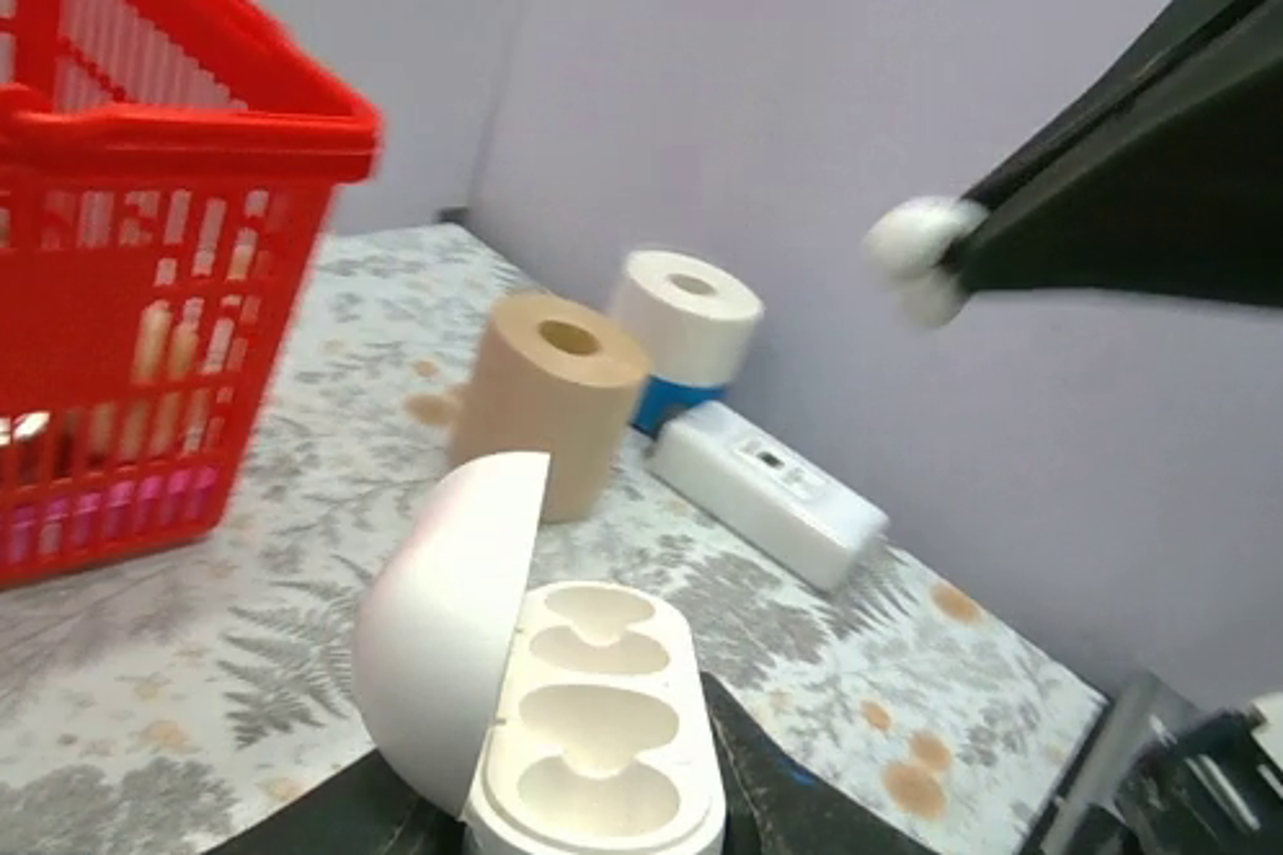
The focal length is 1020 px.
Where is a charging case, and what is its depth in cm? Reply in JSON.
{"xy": [543, 711], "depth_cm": 10.2}
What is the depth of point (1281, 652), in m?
0.704
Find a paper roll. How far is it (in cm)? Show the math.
Pixel: (690, 313)
Edge pixels: (636, 424), (703, 265)
Size in pixels = √((703 - 636)² + (424 - 265)²) = 173 px
Real size ≈ 13.6 cm
Depth = focal length × real size / size in pixels = 1020 × 13.6 / 173 = 80.2 cm
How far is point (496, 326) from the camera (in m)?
0.606
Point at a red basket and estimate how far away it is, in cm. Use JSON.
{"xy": [60, 228], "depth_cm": 36.1}
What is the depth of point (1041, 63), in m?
0.672
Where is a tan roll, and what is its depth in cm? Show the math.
Pixel: (558, 378)
Edge pixels: (474, 377), (620, 436)
Size in pixels = √((620 - 474)² + (436 - 377)²) = 157 px
Real size ≈ 9.7 cm
Depth = focal length × real size / size in pixels = 1020 × 9.7 / 157 = 63.0 cm
